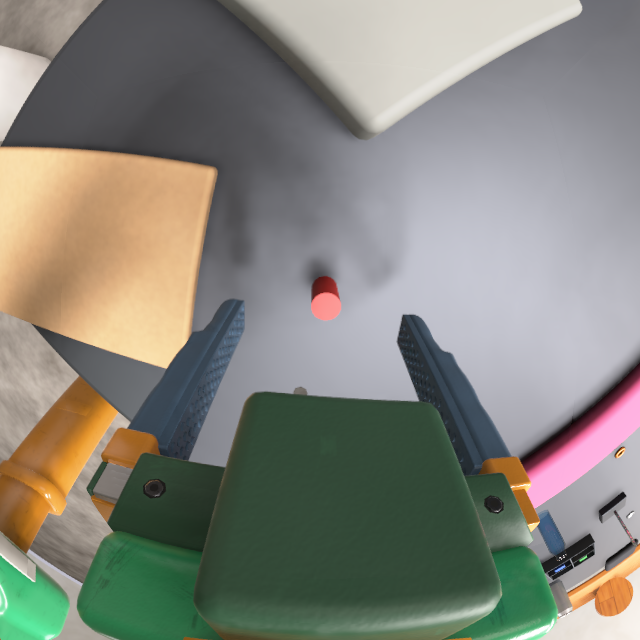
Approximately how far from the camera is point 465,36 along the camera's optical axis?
0.104 meters

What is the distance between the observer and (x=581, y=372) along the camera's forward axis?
242mm

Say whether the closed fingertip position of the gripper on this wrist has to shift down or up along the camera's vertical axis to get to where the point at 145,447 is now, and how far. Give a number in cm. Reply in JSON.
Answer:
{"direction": "down", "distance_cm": 3.0}

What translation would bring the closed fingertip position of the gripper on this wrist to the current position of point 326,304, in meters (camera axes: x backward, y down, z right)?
(-0.008, -0.009, 0.002)

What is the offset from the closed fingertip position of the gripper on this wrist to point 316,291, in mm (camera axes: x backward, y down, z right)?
(-12, -16, -3)

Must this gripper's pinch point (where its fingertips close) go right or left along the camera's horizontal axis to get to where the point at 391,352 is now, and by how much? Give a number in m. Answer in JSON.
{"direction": "right", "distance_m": 0.048}

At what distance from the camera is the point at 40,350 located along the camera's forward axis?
118.6 cm

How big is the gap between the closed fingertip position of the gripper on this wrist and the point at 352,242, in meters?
0.056

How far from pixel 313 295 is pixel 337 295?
13 millimetres

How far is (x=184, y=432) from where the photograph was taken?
0.086 meters

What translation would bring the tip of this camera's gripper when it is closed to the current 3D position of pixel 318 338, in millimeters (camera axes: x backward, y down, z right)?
(-50, 12, -2)

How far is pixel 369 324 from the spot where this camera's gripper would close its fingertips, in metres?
0.056

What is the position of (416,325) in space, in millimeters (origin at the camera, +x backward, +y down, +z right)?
(-153, 3, 46)

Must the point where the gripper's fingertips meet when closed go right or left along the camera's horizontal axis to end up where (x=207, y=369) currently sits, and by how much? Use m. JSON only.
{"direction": "left", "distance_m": 0.040}

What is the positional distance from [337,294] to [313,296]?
0.013 metres

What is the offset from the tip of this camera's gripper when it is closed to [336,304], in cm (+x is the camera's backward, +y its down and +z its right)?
(-0.8, -0.9, 0.7)

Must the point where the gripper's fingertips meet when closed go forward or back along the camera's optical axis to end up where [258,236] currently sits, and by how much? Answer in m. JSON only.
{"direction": "forward", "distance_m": 0.021}

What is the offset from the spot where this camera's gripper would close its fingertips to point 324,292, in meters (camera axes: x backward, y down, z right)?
(-0.006, -0.015, 0.001)

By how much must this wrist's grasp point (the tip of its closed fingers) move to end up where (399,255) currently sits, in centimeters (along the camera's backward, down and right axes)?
(-2.8, -4.0, 4.7)

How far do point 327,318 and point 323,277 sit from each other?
3.1 cm
